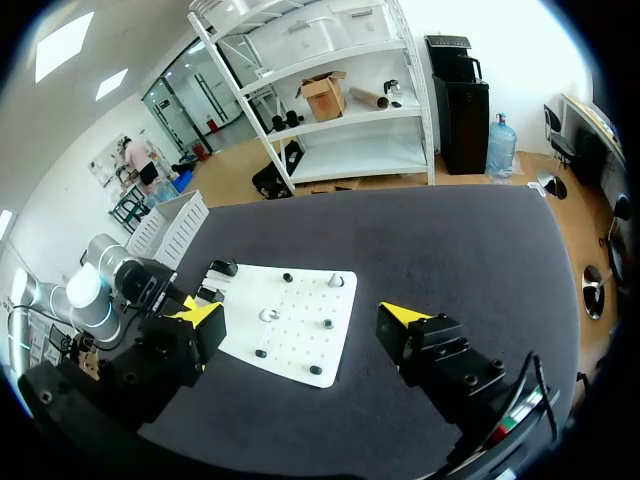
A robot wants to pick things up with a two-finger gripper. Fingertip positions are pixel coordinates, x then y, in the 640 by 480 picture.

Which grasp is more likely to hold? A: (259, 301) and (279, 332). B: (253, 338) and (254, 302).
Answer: A

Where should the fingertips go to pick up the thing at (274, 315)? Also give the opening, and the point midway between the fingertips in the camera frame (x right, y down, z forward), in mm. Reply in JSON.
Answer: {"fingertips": [[266, 329], [269, 305]], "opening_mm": 38, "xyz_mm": [-56, 120, 283]}

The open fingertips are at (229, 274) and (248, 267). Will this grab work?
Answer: No

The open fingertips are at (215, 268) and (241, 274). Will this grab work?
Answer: Yes

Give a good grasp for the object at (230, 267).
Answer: [[219, 280], [226, 260]]

